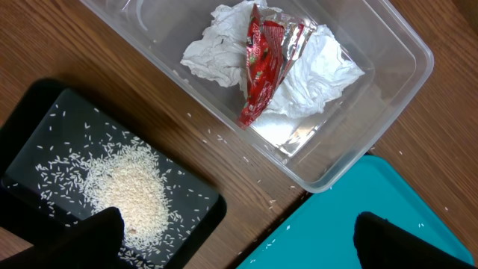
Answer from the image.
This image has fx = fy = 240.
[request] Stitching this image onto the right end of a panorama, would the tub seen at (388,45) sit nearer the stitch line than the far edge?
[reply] no
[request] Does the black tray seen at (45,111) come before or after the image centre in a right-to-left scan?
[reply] after
